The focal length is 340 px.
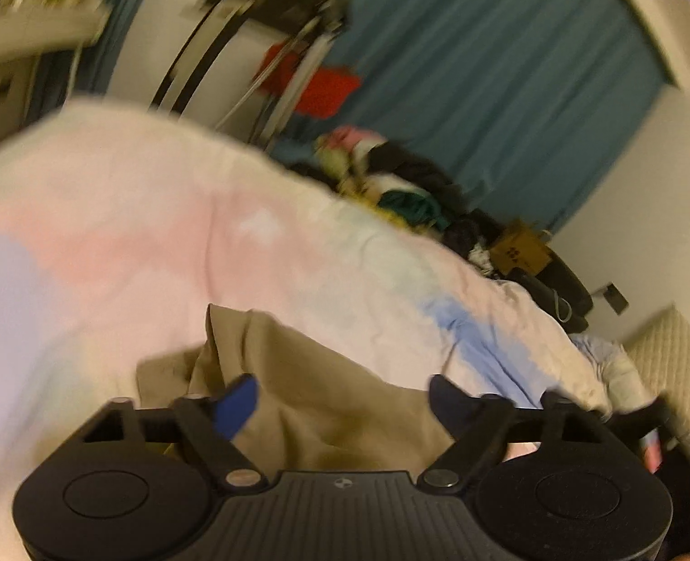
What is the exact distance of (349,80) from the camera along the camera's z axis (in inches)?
39.54

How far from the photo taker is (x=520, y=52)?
3.864 ft

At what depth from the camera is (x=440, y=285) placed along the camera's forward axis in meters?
0.551

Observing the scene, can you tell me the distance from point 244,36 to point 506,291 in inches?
57.50

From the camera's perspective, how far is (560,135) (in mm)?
1418

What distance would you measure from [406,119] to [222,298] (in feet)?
4.710

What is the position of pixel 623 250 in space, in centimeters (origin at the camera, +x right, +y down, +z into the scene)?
(151.9, -17.8, 135.7)

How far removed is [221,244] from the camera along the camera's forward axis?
0.323 m

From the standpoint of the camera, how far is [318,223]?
0.493 meters

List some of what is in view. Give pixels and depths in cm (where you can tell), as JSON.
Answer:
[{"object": "tan garment", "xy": [323, 390]}, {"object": "bed", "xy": [169, 237], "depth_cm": 28.4}]

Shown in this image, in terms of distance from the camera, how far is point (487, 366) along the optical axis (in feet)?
1.495

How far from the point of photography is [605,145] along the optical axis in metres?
1.429

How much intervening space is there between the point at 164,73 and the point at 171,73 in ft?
1.446

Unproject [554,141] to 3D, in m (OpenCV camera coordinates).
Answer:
(1.128, -0.758, 1.441)

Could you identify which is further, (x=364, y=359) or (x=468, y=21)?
(x=468, y=21)

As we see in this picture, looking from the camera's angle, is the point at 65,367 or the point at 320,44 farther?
the point at 320,44

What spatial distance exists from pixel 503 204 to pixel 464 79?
2.343 ft

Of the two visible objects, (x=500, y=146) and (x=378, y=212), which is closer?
(x=378, y=212)
